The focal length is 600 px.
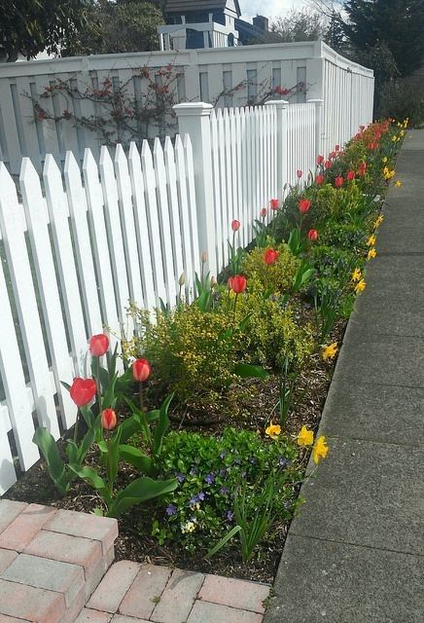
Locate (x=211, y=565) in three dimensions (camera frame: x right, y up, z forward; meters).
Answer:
(0.00, -0.92, 2.21)

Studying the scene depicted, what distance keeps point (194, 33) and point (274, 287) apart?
129 feet

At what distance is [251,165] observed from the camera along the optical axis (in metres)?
5.79

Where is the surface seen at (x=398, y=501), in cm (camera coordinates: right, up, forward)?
(76, -78, 247)

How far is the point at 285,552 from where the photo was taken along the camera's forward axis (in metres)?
2.23

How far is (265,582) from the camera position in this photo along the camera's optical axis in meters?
2.11

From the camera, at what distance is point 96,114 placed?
873 centimetres

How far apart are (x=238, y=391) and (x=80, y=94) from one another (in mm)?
6751

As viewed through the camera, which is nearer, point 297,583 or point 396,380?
point 297,583

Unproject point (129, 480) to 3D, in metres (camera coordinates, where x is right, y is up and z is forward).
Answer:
(-0.36, -0.74, 2.65)

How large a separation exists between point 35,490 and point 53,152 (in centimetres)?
749

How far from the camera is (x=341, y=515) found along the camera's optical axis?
2.40 meters

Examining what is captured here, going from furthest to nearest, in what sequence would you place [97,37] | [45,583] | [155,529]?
[97,37] > [155,529] > [45,583]

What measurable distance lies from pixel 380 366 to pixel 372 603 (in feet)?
6.01

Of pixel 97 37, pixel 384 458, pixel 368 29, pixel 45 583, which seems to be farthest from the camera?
pixel 368 29

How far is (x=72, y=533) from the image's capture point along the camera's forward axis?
2.15 metres

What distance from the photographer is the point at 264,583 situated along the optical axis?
211 cm

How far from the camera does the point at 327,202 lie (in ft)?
20.6

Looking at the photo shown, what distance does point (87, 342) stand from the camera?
3064mm

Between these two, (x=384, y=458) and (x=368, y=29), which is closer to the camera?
(x=384, y=458)

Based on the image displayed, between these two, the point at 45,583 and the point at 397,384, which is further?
the point at 397,384

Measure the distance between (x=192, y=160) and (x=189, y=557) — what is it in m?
2.81

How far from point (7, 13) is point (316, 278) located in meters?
7.88
